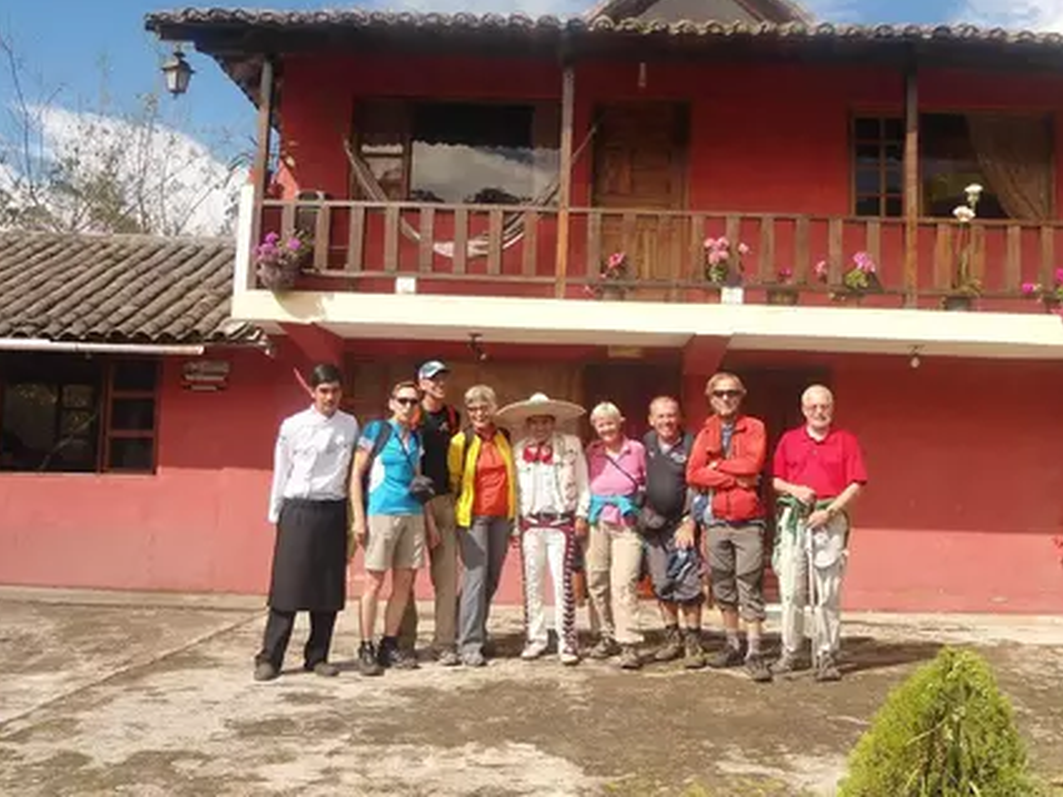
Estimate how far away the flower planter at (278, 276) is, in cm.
789.5
